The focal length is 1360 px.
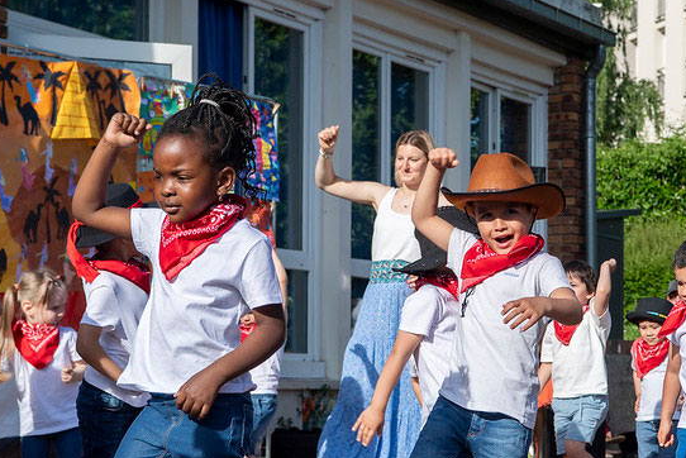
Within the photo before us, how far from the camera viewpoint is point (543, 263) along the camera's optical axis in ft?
17.0

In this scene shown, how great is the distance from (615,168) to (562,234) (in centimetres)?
2110

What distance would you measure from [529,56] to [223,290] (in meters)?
11.8

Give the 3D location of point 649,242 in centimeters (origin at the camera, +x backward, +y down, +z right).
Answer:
(-2978, 29, 679)

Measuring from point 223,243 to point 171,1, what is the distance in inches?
272

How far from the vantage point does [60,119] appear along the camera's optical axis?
28.2 ft

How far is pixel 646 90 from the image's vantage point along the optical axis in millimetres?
35333

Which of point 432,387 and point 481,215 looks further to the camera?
point 432,387

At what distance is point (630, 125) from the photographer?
36.2m

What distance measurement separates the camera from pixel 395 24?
43.6 feet

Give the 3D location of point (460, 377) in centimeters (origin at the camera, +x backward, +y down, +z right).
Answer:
(-520, 57, 45)

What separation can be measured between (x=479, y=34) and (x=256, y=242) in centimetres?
1071

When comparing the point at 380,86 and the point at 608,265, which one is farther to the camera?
the point at 380,86

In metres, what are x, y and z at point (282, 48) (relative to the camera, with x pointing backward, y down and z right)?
(-12.17, -1.61, -0.53)

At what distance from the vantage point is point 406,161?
7.35m

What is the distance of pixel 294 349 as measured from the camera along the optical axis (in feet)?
39.8

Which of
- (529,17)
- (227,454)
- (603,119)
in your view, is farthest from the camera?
(603,119)

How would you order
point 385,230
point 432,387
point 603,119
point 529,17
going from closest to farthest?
point 432,387 < point 385,230 < point 529,17 < point 603,119

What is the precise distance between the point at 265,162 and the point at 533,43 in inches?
251

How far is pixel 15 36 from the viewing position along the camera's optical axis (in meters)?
9.39

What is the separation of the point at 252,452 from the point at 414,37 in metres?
6.67

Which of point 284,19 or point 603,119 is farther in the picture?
point 603,119

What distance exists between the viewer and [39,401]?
24.4 feet
